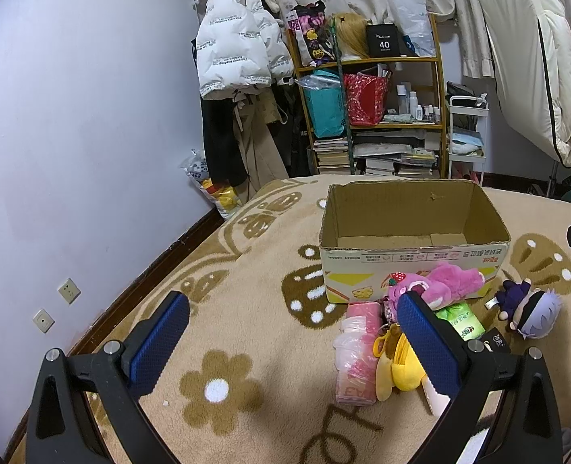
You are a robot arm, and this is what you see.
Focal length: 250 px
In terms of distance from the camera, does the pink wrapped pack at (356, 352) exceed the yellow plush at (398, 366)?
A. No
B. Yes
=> B
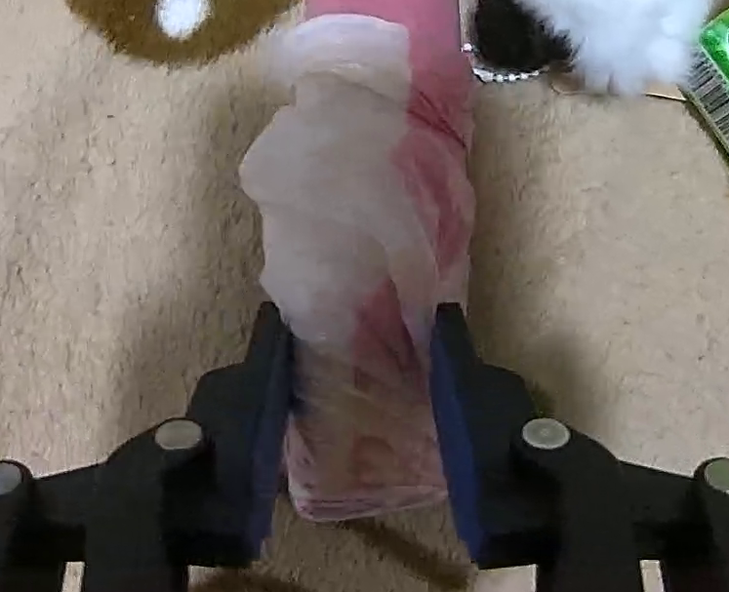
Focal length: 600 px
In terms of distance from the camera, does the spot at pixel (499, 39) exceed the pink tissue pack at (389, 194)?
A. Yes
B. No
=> A
